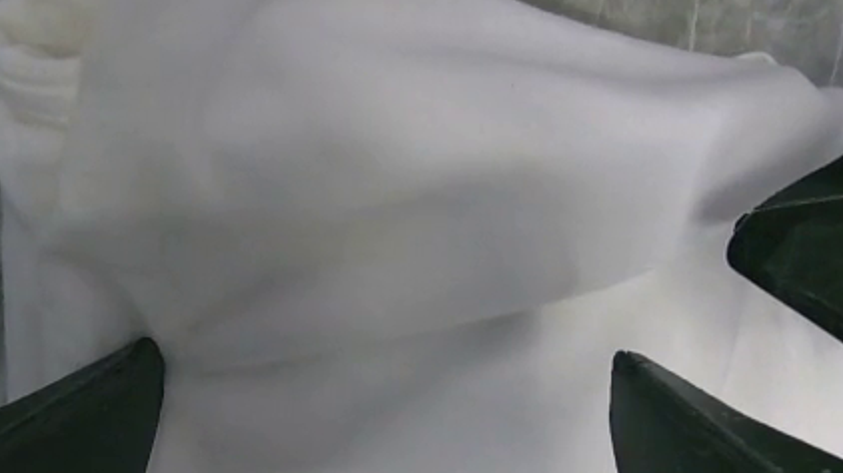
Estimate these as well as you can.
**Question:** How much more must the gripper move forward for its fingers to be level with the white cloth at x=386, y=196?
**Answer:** 17 millimetres

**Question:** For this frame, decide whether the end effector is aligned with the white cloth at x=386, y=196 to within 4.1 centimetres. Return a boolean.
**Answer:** True

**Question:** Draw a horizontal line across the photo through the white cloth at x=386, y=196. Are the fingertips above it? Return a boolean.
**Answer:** False

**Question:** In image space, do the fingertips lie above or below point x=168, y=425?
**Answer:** Above

